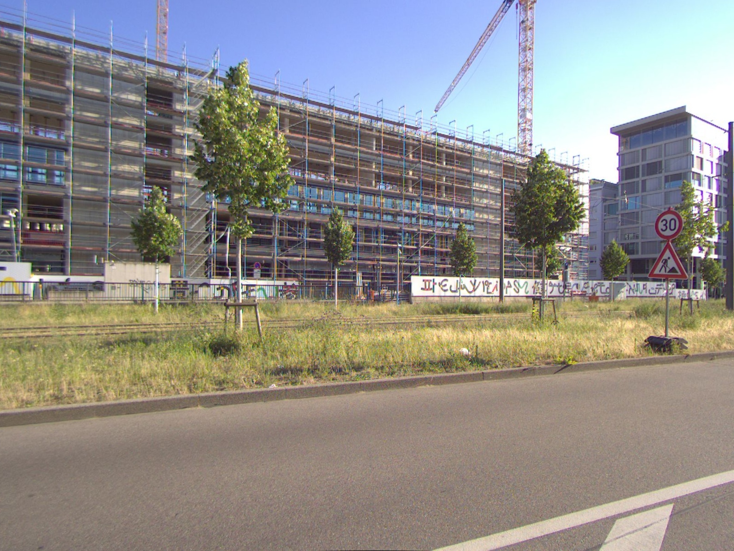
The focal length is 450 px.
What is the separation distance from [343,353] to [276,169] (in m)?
4.00

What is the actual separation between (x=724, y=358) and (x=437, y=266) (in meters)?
49.3

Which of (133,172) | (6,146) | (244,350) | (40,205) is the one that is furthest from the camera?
(40,205)

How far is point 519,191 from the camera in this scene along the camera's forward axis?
49.7 ft

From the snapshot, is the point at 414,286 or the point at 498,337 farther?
the point at 414,286

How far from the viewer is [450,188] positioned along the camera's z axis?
214ft

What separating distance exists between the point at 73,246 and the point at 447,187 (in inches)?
1833

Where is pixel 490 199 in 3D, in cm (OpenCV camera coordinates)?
(1746, -1041, 6353)

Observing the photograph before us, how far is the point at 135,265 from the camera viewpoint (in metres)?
34.9

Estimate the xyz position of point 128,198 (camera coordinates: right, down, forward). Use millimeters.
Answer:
(-19972, -6232, 38535)

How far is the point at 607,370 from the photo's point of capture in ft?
24.2

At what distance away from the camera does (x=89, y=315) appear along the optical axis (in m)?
17.7

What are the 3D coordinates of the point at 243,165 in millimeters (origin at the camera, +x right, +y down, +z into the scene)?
(-2594, -2226, 9592)

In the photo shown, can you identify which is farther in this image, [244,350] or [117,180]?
[117,180]

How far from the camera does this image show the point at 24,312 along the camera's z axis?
19.0 metres

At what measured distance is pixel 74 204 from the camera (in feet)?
125

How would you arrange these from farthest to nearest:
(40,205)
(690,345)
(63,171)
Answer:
1. (40,205)
2. (63,171)
3. (690,345)

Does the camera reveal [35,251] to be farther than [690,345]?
Yes

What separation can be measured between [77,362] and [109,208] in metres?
37.3

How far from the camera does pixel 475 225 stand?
203ft

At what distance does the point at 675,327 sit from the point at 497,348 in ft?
22.7

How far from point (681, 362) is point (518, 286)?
163ft

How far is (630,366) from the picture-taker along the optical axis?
306 inches
